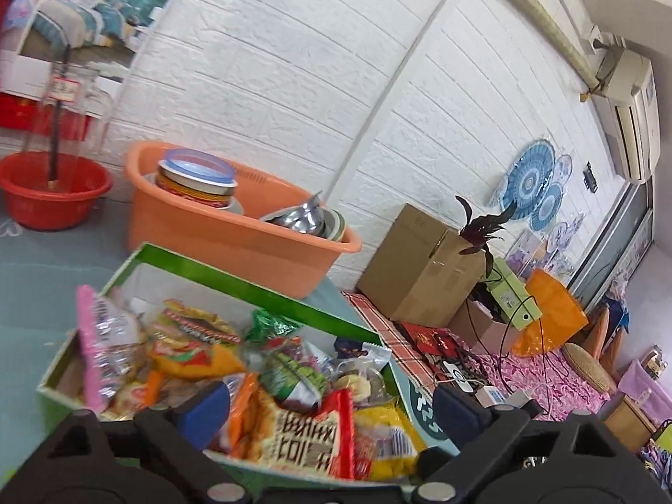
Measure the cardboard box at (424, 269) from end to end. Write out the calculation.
Physical span ≈ 24.3 cm
Opposite edges: (394, 320), (451, 227)
Span in the image = √((451 - 394)² + (320 - 227)²) = 109 px
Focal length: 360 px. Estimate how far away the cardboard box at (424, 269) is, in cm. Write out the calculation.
Distance = focal length · physical span / span in the image = 360 · 24.3 / 109 = 80.3 cm
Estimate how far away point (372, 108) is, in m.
0.606
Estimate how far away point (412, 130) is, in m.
0.678
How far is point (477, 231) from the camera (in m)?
0.767
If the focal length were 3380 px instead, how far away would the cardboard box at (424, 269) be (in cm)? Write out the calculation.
Distance = focal length · physical span / span in the image = 3380 · 24.3 / 109 = 753.5 cm
